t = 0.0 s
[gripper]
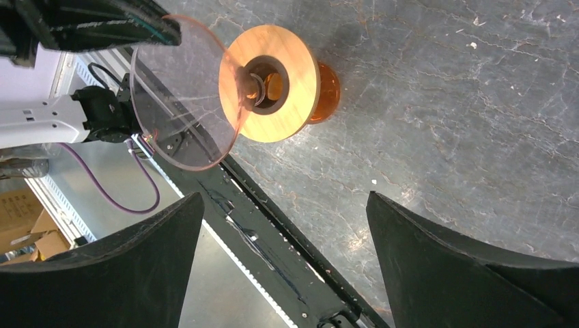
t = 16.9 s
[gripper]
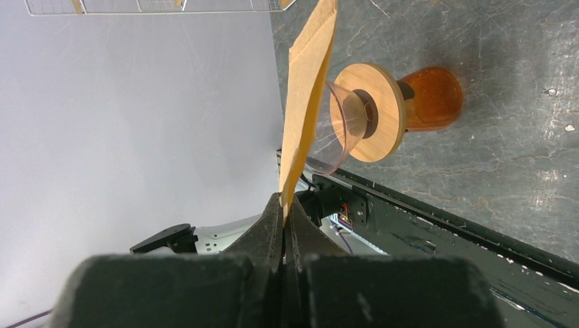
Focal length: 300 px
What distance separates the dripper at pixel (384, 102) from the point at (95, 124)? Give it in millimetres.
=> 657 mm
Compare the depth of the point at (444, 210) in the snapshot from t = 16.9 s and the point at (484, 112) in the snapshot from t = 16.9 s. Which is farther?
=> the point at (444, 210) in the snapshot from t = 16.9 s
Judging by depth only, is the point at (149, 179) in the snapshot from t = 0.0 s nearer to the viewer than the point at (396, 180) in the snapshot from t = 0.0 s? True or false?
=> false
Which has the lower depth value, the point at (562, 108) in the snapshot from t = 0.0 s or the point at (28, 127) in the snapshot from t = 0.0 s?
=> the point at (562, 108) in the snapshot from t = 0.0 s
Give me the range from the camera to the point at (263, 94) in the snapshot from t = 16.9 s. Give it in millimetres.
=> 872 mm
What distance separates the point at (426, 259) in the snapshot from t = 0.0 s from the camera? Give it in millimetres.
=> 87 mm
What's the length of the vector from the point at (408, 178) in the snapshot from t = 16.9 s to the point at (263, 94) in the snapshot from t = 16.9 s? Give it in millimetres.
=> 519 mm
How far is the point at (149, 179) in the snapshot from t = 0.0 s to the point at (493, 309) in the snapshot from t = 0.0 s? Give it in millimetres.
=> 666 mm
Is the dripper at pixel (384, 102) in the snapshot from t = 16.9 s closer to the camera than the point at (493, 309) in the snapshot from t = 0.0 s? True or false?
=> false
